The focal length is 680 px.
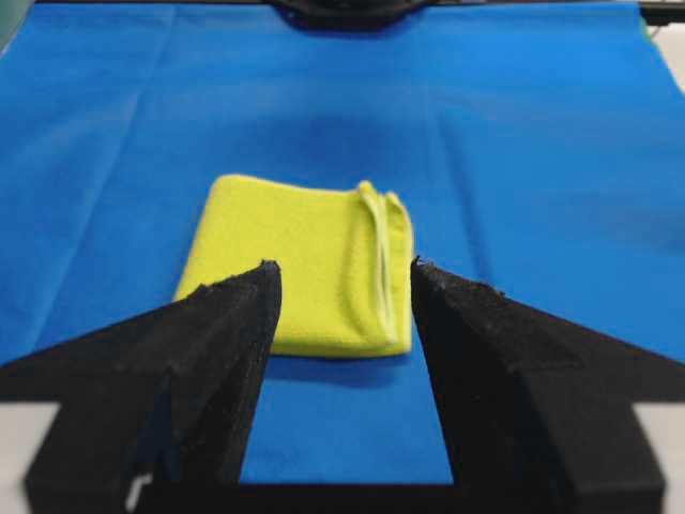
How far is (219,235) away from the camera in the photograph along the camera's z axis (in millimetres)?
461

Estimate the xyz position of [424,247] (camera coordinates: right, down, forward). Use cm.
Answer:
(6.6, -0.3, 48.0)

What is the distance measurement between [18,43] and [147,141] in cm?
25.6

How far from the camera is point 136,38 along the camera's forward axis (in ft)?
2.38

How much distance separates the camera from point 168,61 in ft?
2.25

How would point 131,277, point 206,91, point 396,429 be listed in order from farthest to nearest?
point 206,91 > point 131,277 > point 396,429

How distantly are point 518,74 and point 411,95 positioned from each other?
115 millimetres

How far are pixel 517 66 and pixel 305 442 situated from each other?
464 mm

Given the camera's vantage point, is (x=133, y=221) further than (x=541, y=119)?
No

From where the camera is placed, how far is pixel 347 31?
734 mm

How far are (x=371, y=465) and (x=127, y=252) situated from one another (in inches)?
9.15

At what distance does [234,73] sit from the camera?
667 mm

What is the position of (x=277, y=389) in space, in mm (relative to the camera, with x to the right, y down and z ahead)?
(-30, 79, 395)

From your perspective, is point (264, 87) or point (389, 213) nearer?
point (389, 213)

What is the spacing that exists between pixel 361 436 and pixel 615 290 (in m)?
0.20

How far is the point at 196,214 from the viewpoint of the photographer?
0.51 m

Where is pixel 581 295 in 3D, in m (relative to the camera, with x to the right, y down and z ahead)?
(0.165, 0.028, 0.447)

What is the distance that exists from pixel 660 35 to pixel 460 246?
432mm

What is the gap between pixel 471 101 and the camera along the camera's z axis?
2.057 feet

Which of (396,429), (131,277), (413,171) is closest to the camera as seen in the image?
(396,429)

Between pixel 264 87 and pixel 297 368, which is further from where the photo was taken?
pixel 264 87

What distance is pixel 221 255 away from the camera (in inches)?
17.65

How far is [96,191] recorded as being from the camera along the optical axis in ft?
1.74
